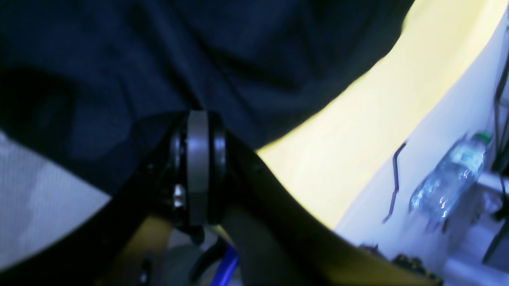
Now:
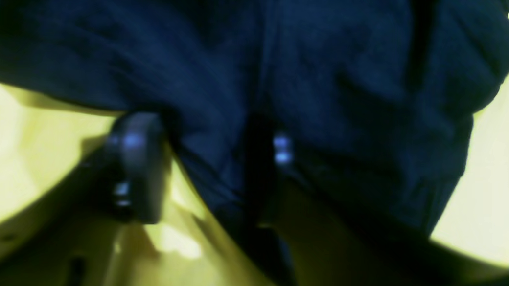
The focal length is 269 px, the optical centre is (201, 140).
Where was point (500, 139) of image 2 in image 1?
out of view
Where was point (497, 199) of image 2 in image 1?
[446, 38]
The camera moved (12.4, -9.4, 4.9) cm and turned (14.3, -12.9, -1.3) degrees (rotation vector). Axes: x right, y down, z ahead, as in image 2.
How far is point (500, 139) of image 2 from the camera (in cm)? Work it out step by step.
Same point in image 1: out of view, so can't triangulate
Depth ≈ 20.9 cm
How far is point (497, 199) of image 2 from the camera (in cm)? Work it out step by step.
Same point in image 1: (446, 38)
Lens distortion: too large to triangulate
Depth ≈ 22.4 cm
